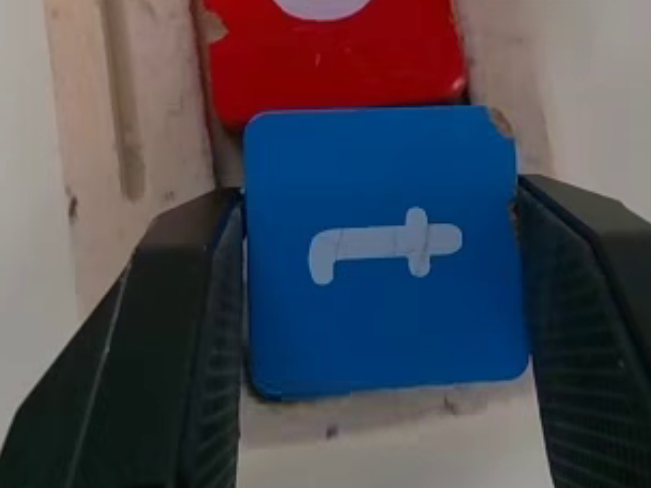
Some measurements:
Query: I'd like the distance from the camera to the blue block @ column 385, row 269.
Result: 3.7 inches
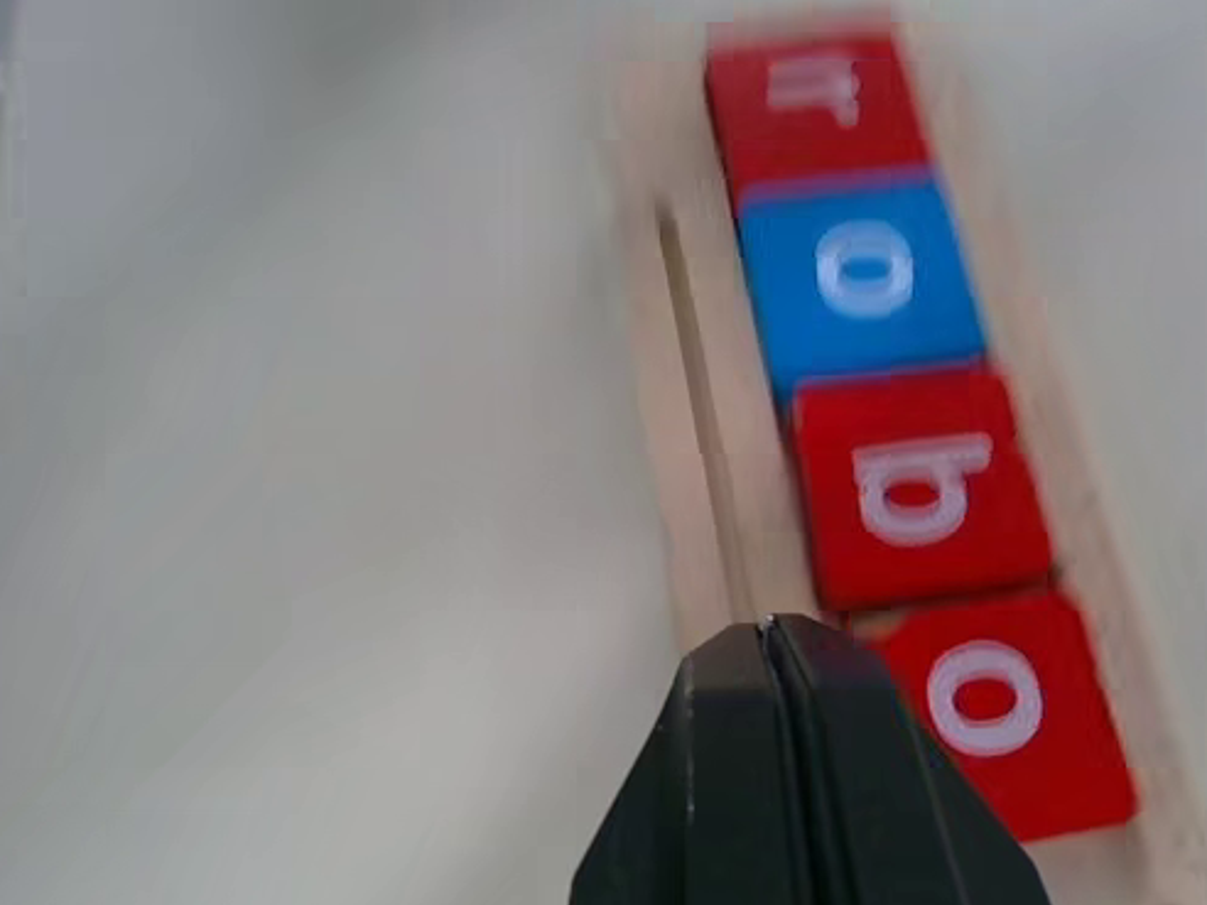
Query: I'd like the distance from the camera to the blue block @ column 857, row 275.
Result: 5.0 inches
